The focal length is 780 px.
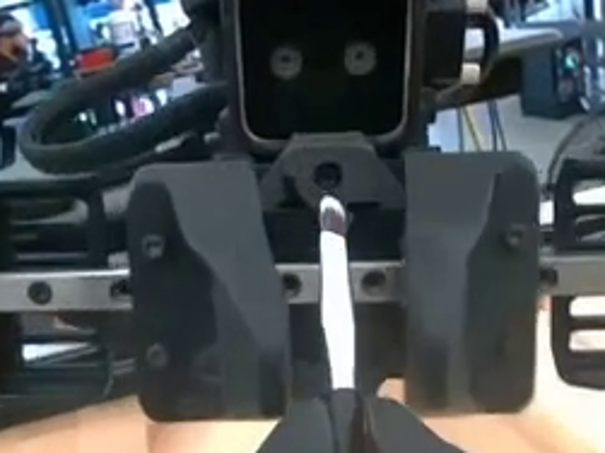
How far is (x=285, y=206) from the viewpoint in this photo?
194 millimetres

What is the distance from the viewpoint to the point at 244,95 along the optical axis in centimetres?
20.6

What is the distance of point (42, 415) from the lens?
21.31 inches

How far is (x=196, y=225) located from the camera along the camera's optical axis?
0.522ft

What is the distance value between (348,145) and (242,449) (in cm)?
30.3

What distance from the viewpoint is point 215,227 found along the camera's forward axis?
15.8cm

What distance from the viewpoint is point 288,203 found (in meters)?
0.195

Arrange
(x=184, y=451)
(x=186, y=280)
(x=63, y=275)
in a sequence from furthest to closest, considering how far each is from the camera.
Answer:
(x=184, y=451)
(x=63, y=275)
(x=186, y=280)

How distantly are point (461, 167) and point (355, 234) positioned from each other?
0.032m

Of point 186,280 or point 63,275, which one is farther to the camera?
point 63,275

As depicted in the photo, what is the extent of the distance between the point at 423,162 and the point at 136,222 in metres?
0.062

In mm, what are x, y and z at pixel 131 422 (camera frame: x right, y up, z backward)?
(-116, -132, -513)

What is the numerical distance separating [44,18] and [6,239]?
468.0 cm

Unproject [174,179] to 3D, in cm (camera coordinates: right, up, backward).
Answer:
(-2.7, 1.0, -16.5)

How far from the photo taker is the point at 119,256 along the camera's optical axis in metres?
0.193

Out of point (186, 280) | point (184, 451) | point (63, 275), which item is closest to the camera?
point (186, 280)

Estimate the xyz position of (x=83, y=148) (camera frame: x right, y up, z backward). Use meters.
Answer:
(-0.055, 0.019, -0.194)

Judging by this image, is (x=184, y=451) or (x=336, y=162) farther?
(x=184, y=451)

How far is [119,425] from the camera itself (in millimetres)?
512

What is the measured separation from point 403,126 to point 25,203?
9.8 centimetres

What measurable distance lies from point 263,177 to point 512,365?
0.075 meters

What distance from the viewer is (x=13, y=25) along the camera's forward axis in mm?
4444
